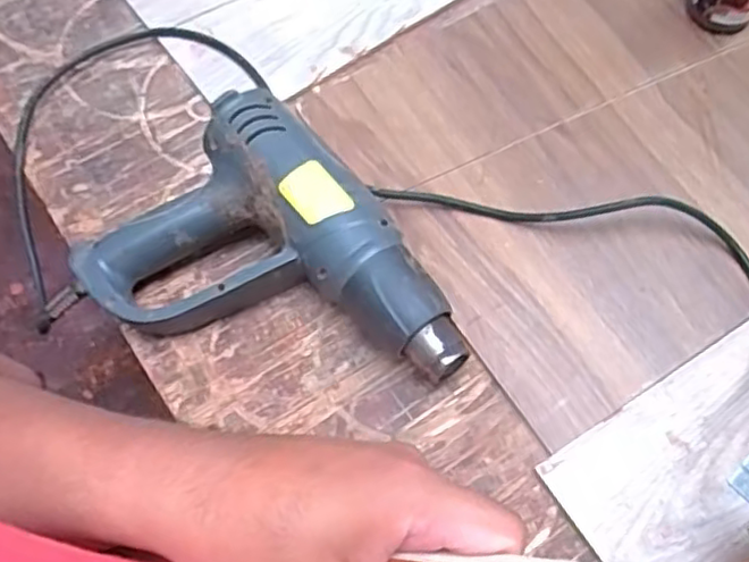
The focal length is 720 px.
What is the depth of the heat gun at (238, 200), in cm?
52.4
